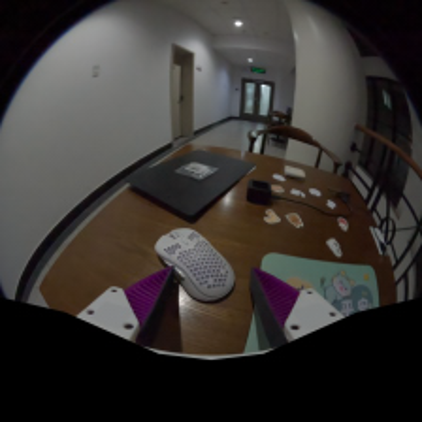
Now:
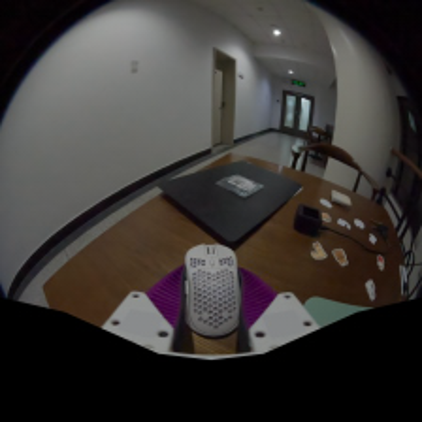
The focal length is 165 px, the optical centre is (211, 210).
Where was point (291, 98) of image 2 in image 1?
[250, 86]
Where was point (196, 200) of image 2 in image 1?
[159, 187]
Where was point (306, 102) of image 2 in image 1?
[266, 88]
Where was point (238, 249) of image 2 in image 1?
[197, 221]
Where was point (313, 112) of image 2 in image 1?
[273, 97]
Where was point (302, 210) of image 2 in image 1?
[251, 183]
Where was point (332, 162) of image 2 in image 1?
[292, 143]
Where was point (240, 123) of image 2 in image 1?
[199, 114]
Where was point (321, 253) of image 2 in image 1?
[274, 218]
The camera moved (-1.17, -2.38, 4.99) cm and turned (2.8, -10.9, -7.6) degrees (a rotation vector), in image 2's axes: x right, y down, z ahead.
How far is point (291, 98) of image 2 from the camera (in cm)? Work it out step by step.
Match in image 1: (250, 86)
Lens distortion: too large to triangulate
Estimated depth ≈ 478.7 cm
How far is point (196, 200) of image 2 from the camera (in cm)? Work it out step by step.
Match in image 1: (159, 187)
Lens distortion: small
With the camera's turn undone = (159, 187) rotated by (-2.8, 10.9, 7.6) degrees = (195, 192)
Disparity in y = 192 - 200 = -8 px, too small to triangulate
Estimated depth ≈ 32.1 cm
